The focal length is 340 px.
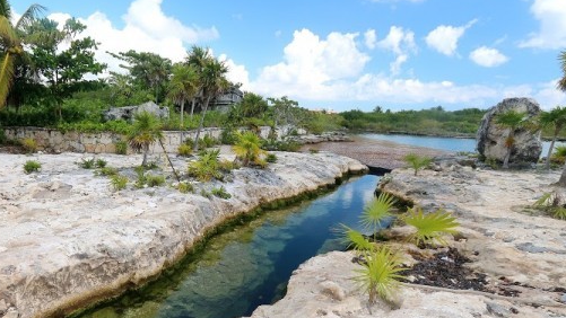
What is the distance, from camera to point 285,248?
40.5ft

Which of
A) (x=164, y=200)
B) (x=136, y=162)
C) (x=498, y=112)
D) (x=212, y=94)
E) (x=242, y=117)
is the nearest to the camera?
(x=164, y=200)

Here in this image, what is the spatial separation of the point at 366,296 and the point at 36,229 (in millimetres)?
8099

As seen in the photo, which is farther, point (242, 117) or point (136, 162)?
point (242, 117)

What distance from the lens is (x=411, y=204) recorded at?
664 inches

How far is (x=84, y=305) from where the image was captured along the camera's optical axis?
7.46m

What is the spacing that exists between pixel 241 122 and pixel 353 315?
3087 cm

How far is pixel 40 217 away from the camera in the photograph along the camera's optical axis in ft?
30.6

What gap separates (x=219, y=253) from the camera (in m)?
11.2

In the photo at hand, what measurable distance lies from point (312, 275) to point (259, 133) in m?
29.5

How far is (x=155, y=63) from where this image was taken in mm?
42462

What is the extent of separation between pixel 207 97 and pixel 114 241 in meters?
16.7

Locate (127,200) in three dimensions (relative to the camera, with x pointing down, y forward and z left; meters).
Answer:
(1.39, 11.39, 5.28)

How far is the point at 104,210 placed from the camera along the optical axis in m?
10.3

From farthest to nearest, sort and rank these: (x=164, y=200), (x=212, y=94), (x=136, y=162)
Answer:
1. (x=212, y=94)
2. (x=136, y=162)
3. (x=164, y=200)

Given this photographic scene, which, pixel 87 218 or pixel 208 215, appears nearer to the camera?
pixel 87 218

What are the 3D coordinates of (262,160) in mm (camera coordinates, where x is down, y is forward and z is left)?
(94, 19633, 1196)

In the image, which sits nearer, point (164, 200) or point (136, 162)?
point (164, 200)

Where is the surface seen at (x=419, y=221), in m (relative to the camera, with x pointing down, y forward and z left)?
(1.11, 6.09, -2.41)

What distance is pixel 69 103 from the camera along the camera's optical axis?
24889mm

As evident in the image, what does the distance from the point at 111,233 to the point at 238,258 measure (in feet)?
13.1

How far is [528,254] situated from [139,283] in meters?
10.2

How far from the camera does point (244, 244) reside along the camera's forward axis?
12.2 metres
